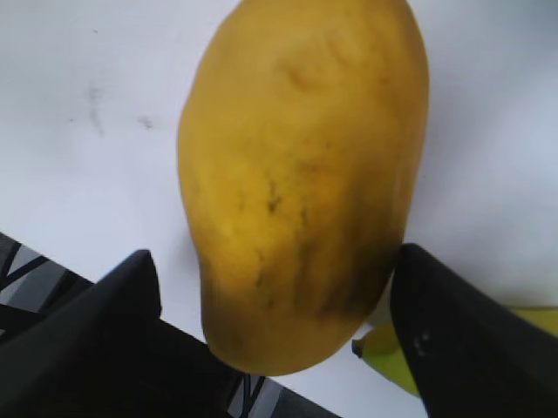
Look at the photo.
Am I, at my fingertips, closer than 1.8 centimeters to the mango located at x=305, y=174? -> no
